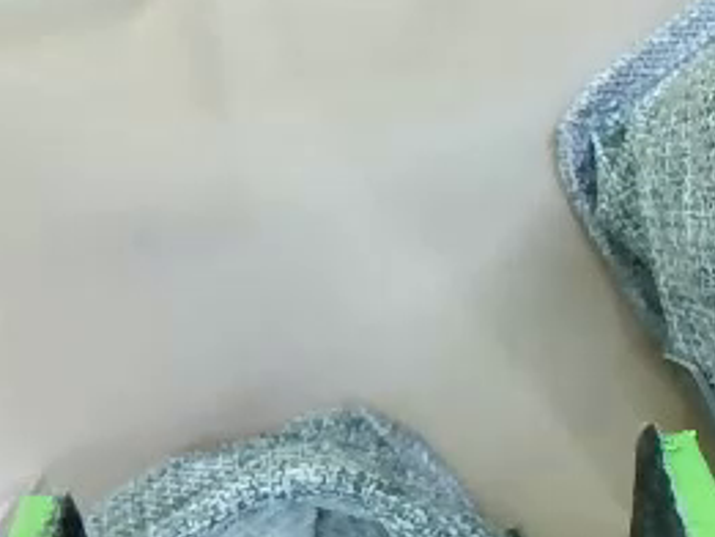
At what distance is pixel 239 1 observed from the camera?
0.259m

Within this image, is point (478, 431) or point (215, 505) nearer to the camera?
point (215, 505)

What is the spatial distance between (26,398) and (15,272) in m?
0.035

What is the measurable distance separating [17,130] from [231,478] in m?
0.131

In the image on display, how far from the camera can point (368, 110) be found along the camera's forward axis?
25.4 centimetres

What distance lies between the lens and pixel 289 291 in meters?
0.254

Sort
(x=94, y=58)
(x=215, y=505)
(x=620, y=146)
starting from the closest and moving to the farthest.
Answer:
(x=215, y=505), (x=620, y=146), (x=94, y=58)

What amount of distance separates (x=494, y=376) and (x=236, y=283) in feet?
0.230

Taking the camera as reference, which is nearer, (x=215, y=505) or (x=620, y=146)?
(x=215, y=505)

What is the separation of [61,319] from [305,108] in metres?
0.087

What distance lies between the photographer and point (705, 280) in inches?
5.80

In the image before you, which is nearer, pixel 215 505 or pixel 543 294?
pixel 215 505

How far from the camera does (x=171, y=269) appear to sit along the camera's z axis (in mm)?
258

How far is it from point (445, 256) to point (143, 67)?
0.314 ft

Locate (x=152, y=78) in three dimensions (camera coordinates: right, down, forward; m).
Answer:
(-0.055, -0.051, 0.261)

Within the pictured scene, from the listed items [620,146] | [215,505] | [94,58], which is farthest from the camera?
[94,58]

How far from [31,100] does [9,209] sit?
0.031 m

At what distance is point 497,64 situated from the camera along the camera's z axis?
25.1cm

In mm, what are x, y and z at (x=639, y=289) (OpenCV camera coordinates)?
(68, 5, 234)

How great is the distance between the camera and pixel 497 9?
25.1 centimetres

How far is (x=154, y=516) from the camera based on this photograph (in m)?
0.187

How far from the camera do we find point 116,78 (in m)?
0.262

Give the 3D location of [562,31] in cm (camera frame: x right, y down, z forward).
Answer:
(5.4, -6.1, 24.9)
